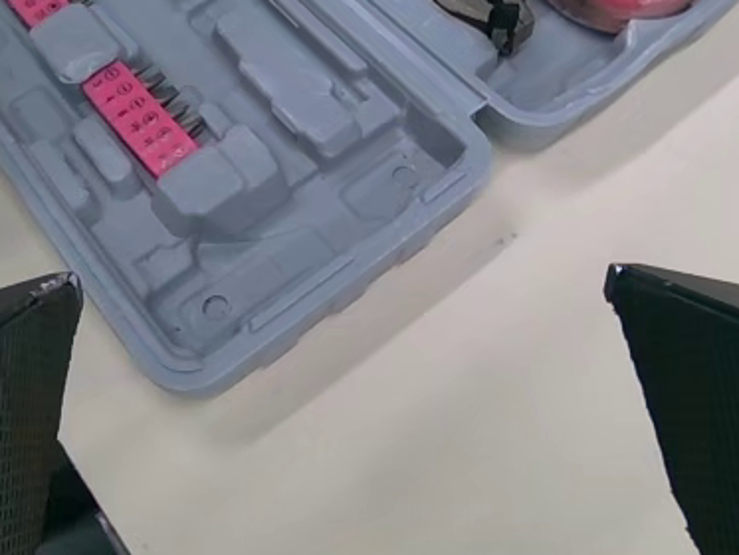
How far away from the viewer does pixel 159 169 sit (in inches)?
9.34

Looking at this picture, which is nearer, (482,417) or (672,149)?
(482,417)

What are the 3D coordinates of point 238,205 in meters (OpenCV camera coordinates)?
(-0.040, -0.022, 0.234)

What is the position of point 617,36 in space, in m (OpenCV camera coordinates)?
(0.083, -0.081, 0.269)

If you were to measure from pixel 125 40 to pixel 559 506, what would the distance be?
0.200 metres

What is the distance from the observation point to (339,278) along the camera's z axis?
0.218m

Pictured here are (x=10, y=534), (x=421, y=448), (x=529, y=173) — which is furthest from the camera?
(x=529, y=173)

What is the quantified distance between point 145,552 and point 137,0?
0.189 m

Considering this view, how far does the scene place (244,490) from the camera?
0.692ft

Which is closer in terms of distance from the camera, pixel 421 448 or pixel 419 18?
pixel 421 448

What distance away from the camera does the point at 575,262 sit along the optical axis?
24.3 cm

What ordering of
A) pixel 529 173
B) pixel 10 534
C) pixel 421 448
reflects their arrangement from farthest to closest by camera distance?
pixel 529 173, pixel 421 448, pixel 10 534

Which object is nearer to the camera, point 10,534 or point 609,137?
point 10,534

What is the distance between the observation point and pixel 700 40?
0.281m

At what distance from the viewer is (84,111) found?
0.250 meters

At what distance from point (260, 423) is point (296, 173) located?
3.07 inches

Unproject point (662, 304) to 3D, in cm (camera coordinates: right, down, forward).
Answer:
(3.4, 0.3, 9.5)

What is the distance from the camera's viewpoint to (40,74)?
256 millimetres

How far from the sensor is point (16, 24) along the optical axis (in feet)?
0.878

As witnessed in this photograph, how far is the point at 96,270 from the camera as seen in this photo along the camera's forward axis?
0.727ft

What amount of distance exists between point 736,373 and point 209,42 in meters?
0.223

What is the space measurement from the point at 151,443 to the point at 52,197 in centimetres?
8.2

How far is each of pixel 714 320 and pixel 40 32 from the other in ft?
0.798
